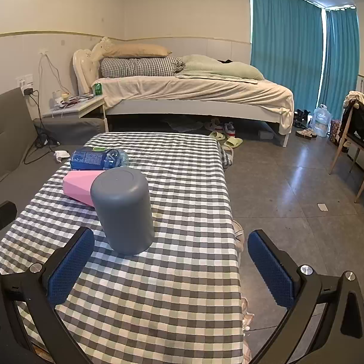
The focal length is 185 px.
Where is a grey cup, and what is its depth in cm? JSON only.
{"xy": [123, 210], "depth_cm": 18.8}
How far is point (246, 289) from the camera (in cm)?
61.4
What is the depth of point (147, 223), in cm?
22.0
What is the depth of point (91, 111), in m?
1.44
